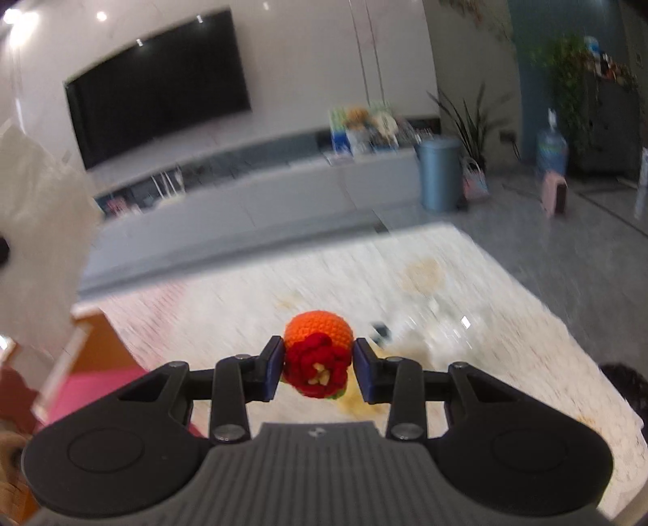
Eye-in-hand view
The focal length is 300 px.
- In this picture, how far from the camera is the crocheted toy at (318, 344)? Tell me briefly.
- Seen from the camera, the crocheted toy at (318, 344) lies at a depth of 12 centimeters.
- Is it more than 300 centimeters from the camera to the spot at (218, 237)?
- no
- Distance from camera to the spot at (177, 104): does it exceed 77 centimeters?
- yes
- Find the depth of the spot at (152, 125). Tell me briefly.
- Seen from the camera, the spot at (152, 125) lies at a depth of 144 centimeters.
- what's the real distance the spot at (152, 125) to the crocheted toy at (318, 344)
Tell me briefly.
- The distance separating the spot at (152, 125) and the crocheted toy at (318, 344) is roughly 187 centimeters.
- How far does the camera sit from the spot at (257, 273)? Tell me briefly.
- The distance between the lens and the spot at (257, 273) is 53 centimeters.
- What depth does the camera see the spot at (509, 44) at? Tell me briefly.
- Looking through the camera, the spot at (509, 44) is about 138 centimeters away.
